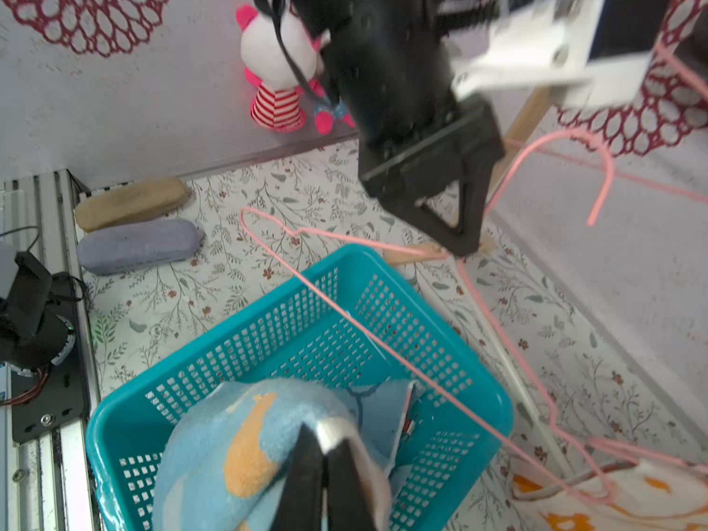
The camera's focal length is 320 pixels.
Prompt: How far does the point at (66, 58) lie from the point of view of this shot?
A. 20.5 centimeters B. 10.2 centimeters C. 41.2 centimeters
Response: C

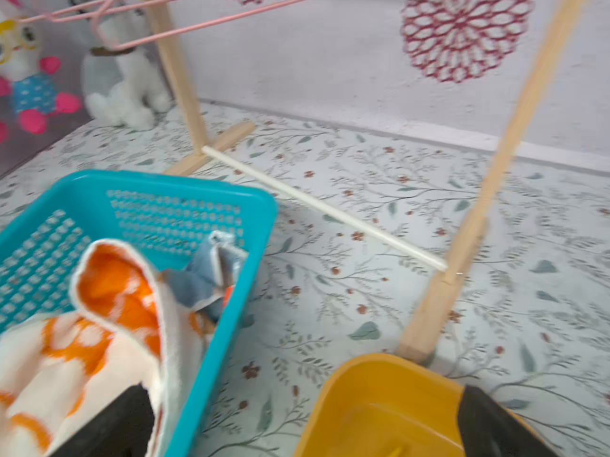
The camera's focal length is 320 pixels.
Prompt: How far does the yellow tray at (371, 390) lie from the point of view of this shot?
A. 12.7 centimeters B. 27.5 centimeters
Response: B

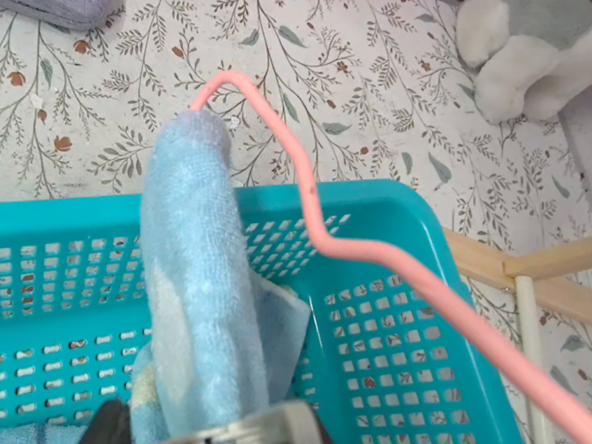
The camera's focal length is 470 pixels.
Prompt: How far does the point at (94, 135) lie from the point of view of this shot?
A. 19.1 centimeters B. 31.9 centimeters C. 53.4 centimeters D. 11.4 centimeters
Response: B

